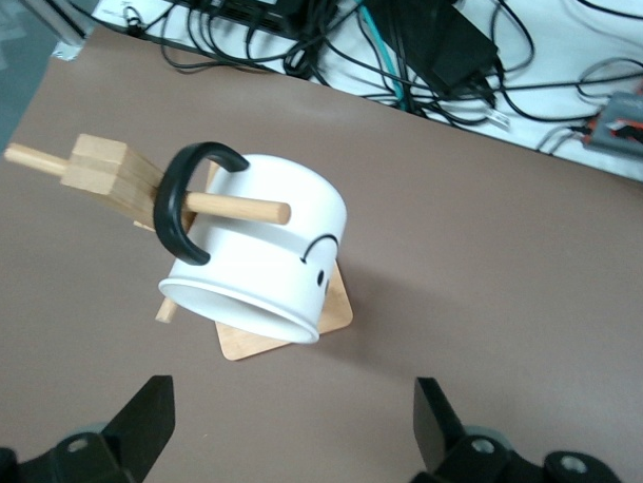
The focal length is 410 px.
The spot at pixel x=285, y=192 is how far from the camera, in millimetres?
approx. 215 mm
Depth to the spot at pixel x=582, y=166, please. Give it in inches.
approx. 19.1 in
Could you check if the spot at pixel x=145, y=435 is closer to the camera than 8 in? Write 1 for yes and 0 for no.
1
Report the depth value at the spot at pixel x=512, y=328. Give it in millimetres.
approx. 454 mm
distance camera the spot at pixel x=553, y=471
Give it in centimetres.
approx. 9.3 cm
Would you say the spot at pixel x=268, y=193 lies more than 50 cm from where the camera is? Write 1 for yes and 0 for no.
0
